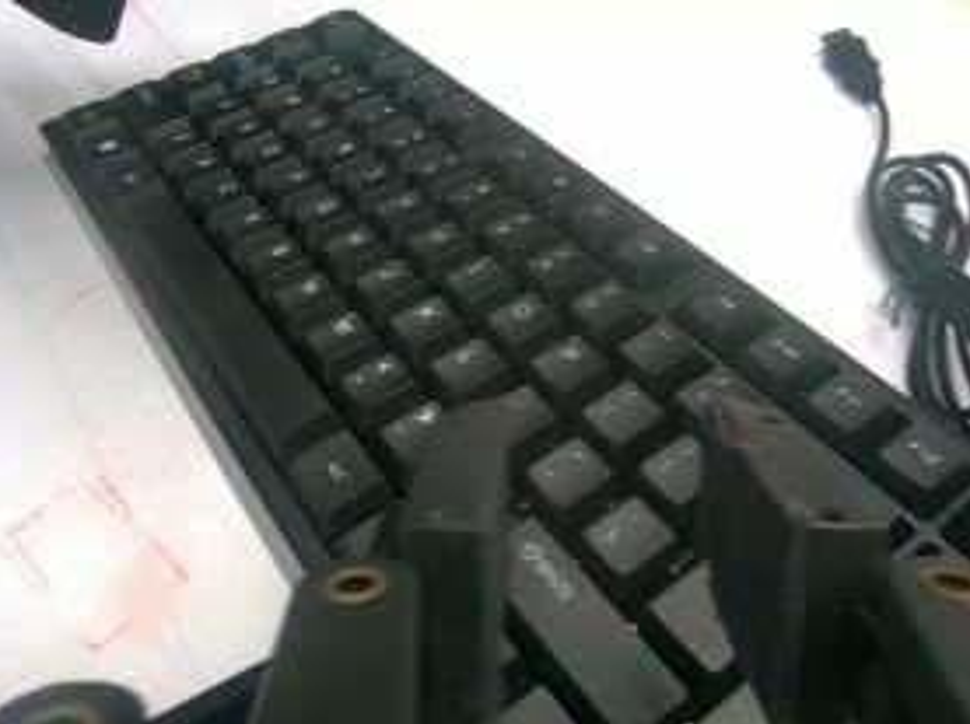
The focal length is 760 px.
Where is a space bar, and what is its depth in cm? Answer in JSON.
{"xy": [288, 414], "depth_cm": 17.3}
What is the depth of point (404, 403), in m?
0.17
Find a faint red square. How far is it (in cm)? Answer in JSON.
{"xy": [99, 568], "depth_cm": 17.0}
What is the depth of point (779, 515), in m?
0.07
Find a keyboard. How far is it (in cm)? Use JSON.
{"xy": [386, 267], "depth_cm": 20.0}
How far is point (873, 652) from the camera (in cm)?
7.0
